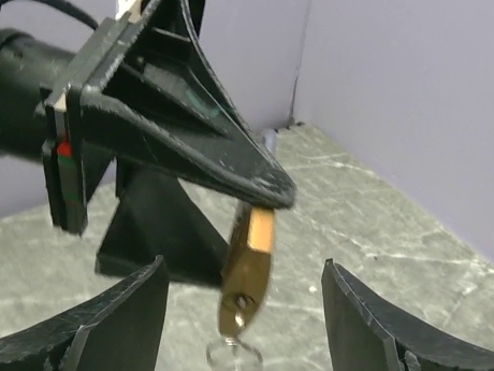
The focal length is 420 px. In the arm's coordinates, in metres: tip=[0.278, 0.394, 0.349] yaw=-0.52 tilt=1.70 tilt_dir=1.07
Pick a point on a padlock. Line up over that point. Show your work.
Padlock: at (248, 264)
Going straight down, the gripper lands at: (240, 295)
Error right in the image ≈ 0.002 m
Error up in the image ≈ 0.006 m
Image right, in the arm's axes = (cos(yaw), sin(yaw)) = (cos(-0.52), sin(-0.52)) = (0.868, -0.497)
Image up, in the arm's axes = (-sin(yaw), cos(yaw)) = (0.497, 0.868)
Move = error right · image right + error up · image up = 0.002 · (0.868, -0.497) + 0.006 · (0.497, 0.868) = (0.005, 0.004) m
Target = tip + move = (0.278, 0.394) + (0.005, 0.004) = (0.283, 0.398) m
Length of the move = √(0.005² + 0.004²) = 0.006 m
Already lined up (within 0.02 m)? 0.006 < 0.02, so yes
